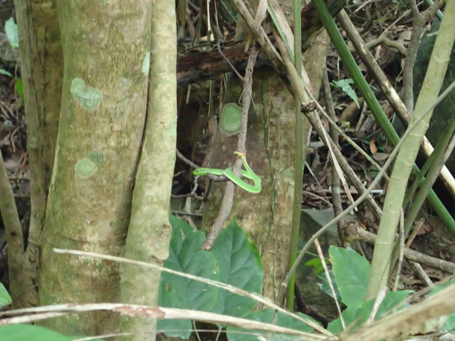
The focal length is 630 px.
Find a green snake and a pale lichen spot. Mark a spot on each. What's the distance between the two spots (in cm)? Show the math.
Green snake: at (234, 177), depth ≈ 130.5 cm
Pale lichen spot: at (230, 119), depth ≈ 155.2 cm
Offset across the image ≈ 14.1 cm
Depth offset = 155.2 - 130.5 = 24.7 cm
Distance = √(offset across the image² + depth offset²) = √(14.1² + 24.7²) = 28.4 cm
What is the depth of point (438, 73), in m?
1.082
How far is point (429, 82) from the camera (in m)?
1.087
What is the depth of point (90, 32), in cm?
109.5
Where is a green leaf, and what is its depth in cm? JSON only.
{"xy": [183, 285], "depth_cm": 120.3}
